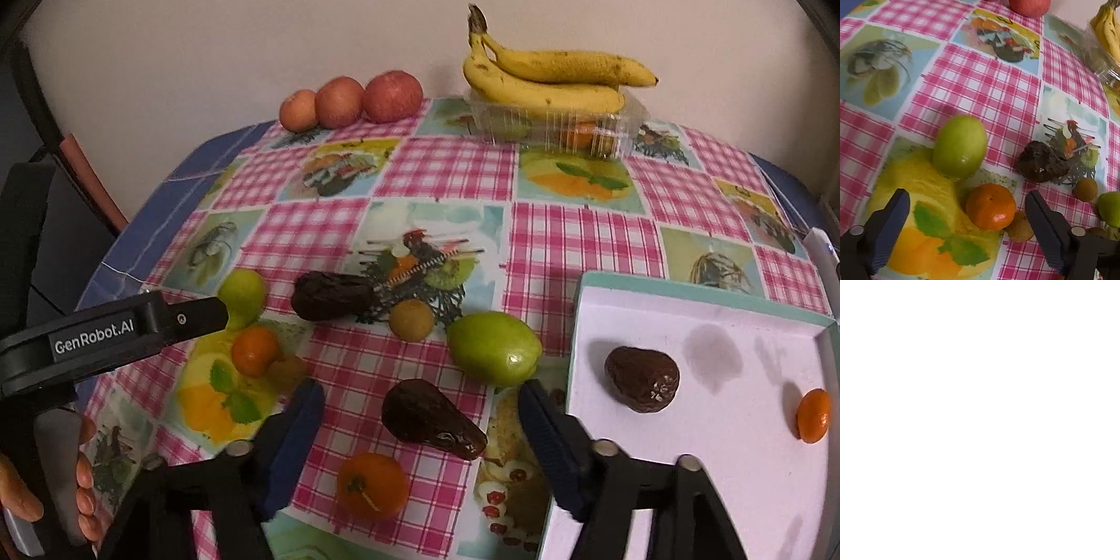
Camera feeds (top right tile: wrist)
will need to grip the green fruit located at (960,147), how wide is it 0.038 m
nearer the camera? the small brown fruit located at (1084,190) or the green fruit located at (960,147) The green fruit
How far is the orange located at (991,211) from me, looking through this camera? 0.128 m
